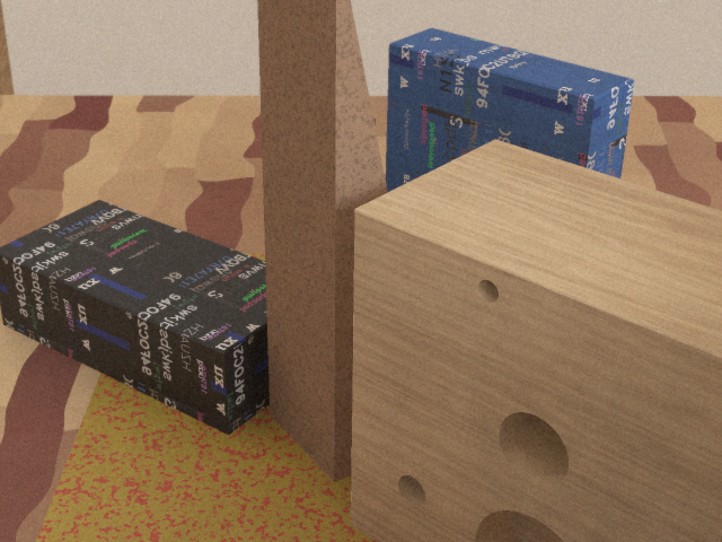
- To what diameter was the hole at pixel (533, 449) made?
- 0.024m
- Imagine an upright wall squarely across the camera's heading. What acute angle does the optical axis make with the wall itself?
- 61°
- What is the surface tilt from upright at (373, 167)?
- 0°
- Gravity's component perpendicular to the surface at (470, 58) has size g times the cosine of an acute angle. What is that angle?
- 1°
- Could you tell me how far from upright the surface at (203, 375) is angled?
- 0°
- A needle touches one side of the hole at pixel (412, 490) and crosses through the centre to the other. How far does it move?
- 0.012m
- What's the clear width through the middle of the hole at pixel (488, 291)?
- 0.007m
